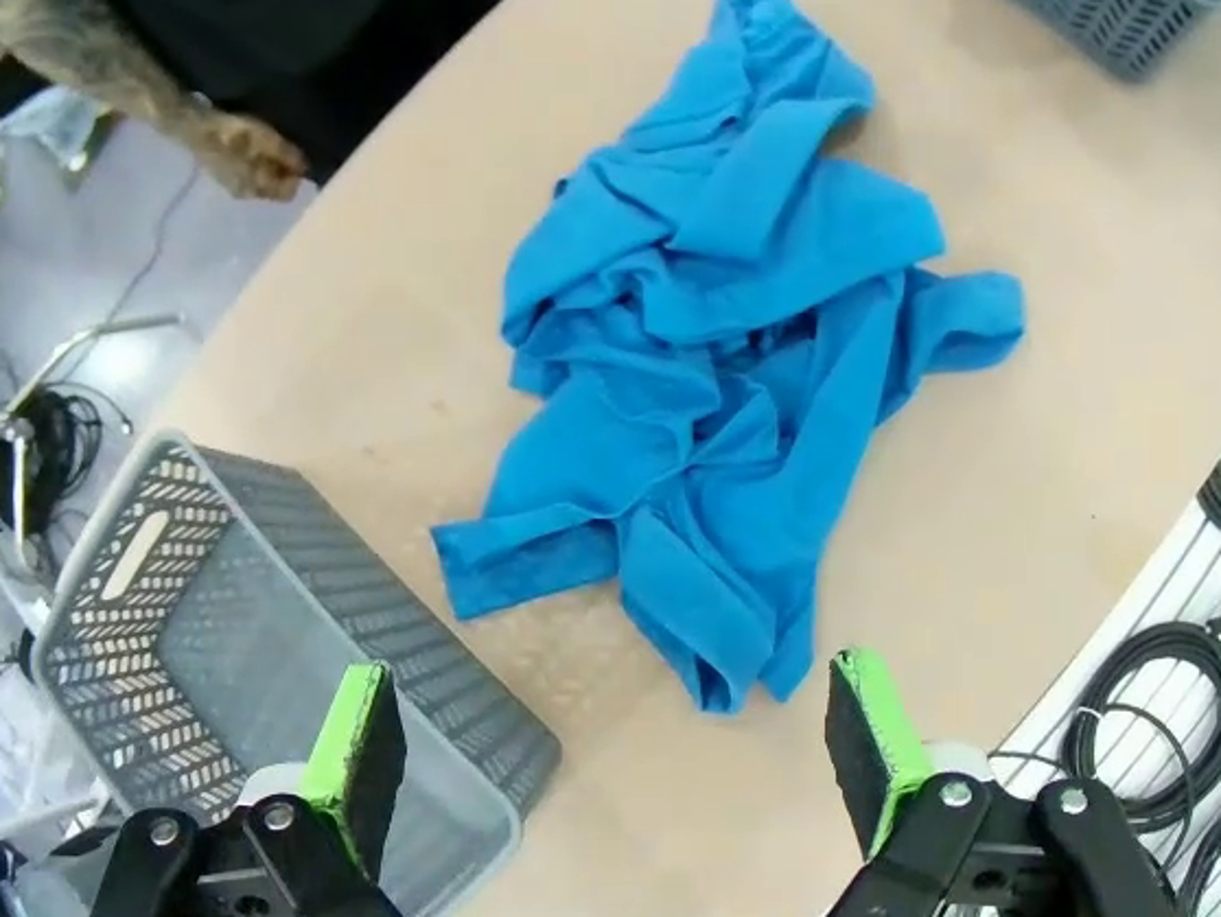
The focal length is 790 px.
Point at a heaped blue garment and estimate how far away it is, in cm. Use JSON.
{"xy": [725, 311], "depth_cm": 39.7}
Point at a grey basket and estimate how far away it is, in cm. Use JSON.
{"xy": [217, 600], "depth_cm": 50.7}
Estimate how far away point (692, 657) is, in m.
0.433
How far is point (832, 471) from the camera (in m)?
0.403
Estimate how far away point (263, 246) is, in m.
1.495
